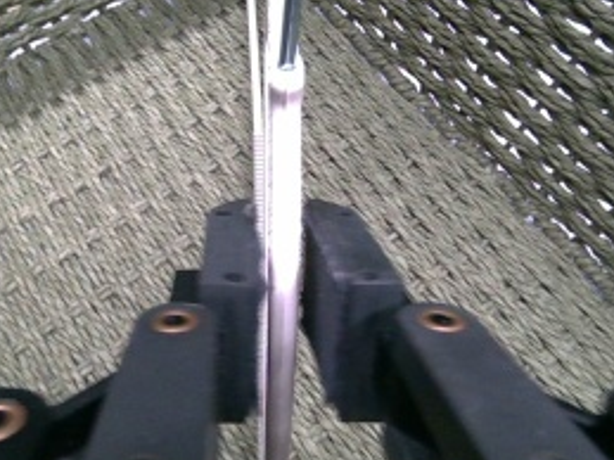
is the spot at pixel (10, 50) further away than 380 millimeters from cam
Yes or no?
No
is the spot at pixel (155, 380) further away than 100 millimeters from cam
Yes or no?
No
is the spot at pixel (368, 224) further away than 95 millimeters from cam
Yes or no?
Yes
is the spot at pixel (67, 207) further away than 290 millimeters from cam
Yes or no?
No
